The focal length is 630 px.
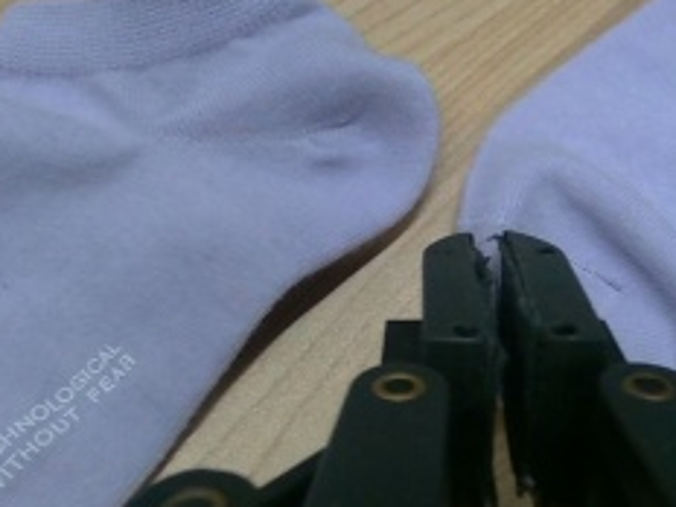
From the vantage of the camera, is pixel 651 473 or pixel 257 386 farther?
pixel 257 386

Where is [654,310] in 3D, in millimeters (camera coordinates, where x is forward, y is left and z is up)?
(101, -53, -10)

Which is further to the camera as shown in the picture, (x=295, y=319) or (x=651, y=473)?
(x=295, y=319)

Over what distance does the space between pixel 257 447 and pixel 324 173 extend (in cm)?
5.3

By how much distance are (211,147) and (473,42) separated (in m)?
0.064

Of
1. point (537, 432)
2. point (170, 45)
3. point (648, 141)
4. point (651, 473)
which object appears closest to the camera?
point (651, 473)

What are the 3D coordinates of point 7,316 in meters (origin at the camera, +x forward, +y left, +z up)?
(0.123, 0.059, -0.011)

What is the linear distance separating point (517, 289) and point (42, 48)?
4.38 inches

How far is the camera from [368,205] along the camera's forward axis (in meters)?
0.125

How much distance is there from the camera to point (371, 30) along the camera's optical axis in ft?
0.479

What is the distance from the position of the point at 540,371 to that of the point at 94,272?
3.39 inches

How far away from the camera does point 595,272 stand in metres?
0.105

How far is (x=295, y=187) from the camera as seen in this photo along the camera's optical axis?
0.415ft

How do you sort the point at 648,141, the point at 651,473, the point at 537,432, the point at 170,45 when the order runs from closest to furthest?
1. the point at 651,473
2. the point at 537,432
3. the point at 648,141
4. the point at 170,45

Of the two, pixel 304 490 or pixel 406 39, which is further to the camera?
pixel 406 39

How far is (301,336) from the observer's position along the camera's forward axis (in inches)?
4.76

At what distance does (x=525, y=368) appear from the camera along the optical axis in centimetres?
7.6

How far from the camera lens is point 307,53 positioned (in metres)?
0.136

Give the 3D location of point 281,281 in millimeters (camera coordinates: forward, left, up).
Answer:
(119, 10, -5)

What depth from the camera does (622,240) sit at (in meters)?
0.105

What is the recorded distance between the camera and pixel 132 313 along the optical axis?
12.1 cm

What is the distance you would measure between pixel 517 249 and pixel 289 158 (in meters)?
0.054
